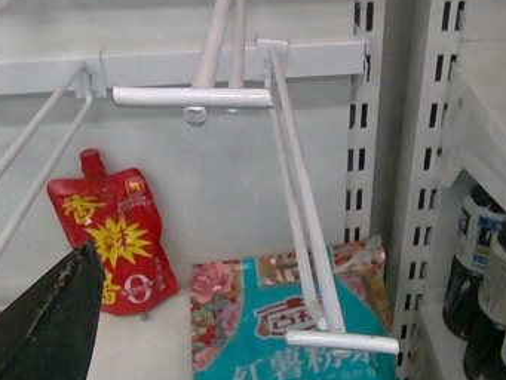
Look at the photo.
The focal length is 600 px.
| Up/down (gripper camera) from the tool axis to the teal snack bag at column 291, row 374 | Down |
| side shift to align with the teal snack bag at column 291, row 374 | Left 0.008 m |
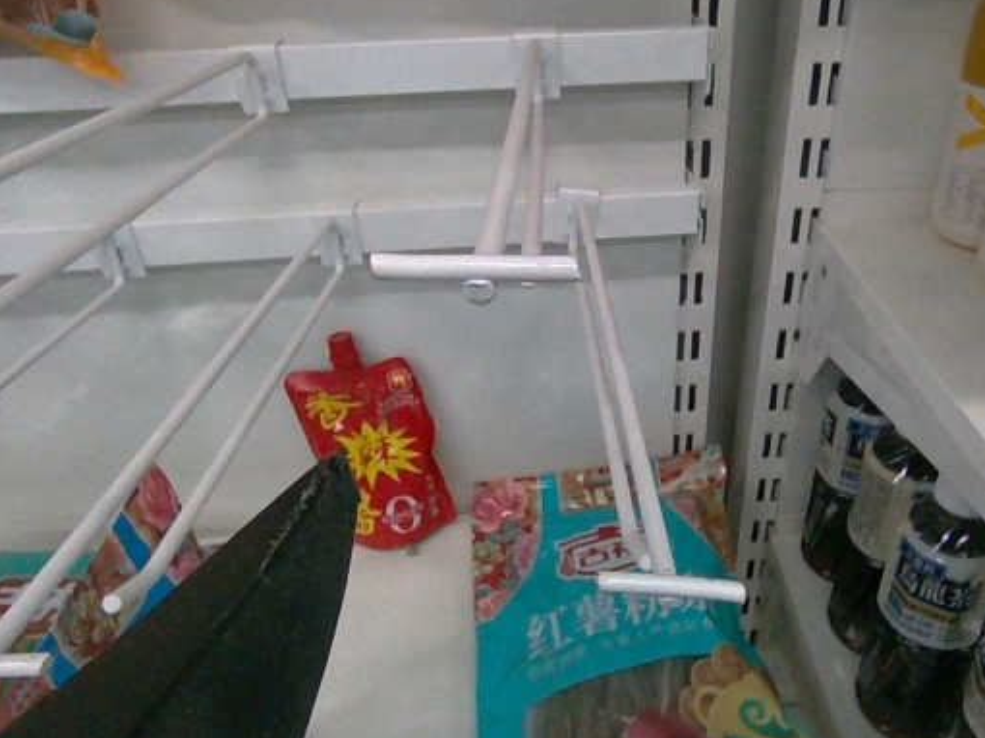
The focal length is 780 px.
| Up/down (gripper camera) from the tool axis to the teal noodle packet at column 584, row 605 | Down |
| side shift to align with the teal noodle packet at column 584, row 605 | Left 0.020 m |
